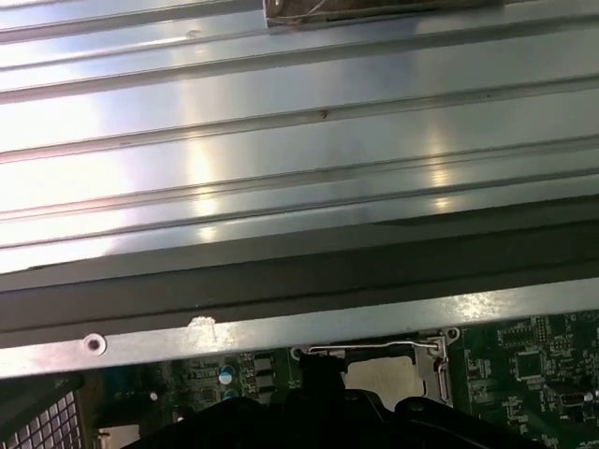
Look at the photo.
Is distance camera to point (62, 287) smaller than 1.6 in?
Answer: Nope
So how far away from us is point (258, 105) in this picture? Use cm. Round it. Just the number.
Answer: 25
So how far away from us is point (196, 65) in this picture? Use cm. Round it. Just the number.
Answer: 25
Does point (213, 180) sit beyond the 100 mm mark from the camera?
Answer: Yep
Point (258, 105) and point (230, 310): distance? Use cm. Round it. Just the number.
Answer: 20
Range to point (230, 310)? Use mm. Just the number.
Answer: 76
